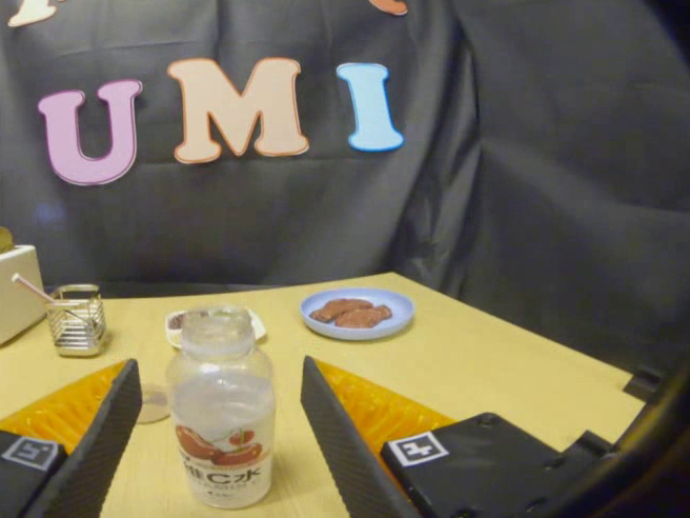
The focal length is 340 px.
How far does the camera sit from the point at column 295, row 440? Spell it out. Thirty centimetres
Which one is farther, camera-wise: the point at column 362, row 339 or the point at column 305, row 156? The point at column 305, row 156
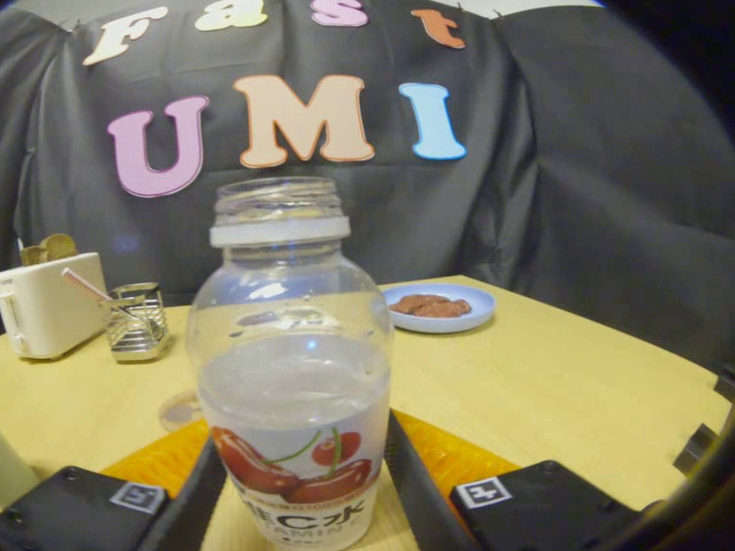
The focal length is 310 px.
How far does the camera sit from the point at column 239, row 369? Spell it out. Eight centimetres
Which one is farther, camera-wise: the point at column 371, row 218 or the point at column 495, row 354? The point at column 371, row 218
